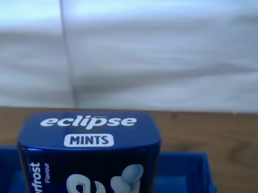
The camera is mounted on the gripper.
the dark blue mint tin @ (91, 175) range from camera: 0.06 metres
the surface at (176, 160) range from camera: 0.37 metres
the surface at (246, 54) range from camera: 0.36 metres
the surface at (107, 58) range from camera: 0.36 metres
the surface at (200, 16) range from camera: 0.31 metres
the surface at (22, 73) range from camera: 0.38 metres
